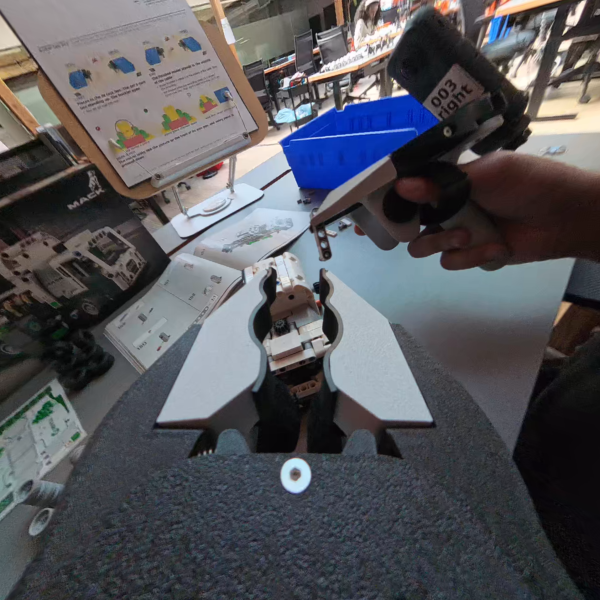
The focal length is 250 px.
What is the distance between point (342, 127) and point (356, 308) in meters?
0.673

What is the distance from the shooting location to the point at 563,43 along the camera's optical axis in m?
2.364

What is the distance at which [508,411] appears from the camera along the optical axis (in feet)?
0.613

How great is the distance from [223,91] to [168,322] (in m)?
0.470

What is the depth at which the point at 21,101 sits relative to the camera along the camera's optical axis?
14.865 ft

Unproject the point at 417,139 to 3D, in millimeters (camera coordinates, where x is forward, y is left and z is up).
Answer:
(161, -75, 102)

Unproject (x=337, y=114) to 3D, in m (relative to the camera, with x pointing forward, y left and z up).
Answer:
(0.609, -0.090, 0.446)

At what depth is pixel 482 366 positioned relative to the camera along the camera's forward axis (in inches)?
8.40

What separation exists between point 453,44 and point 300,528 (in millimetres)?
284

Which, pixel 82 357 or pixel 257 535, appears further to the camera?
pixel 82 357

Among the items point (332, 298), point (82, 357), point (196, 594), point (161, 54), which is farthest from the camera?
point (161, 54)

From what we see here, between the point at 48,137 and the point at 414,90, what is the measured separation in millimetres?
1310

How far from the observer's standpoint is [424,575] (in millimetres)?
39

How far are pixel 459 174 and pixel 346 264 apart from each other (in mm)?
194

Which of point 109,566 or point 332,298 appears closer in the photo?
point 109,566

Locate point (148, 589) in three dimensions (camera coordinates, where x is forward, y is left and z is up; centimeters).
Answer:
(3.7, 2.2, -4.3)

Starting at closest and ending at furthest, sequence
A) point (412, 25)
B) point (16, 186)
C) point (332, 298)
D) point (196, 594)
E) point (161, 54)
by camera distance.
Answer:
1. point (196, 594)
2. point (332, 298)
3. point (412, 25)
4. point (161, 54)
5. point (16, 186)

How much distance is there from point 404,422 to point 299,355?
135 mm

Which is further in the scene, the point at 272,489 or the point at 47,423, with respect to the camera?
the point at 47,423

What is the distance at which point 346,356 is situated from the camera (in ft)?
0.269

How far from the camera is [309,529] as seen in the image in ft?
0.140

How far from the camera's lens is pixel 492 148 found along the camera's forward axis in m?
0.209

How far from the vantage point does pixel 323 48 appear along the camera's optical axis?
343.1cm
